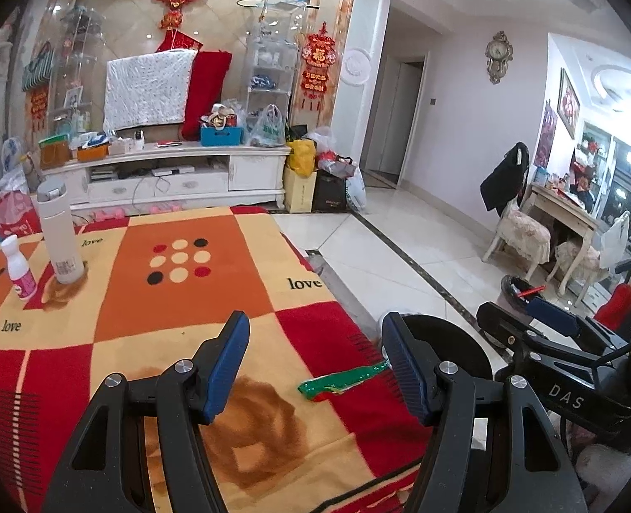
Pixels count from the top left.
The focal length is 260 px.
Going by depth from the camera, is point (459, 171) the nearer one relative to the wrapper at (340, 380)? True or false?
false

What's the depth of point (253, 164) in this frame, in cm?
Around 170.9cm.

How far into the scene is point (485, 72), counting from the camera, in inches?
Point (485, 72) sits about 71.7in away.

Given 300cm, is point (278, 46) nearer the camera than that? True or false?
true

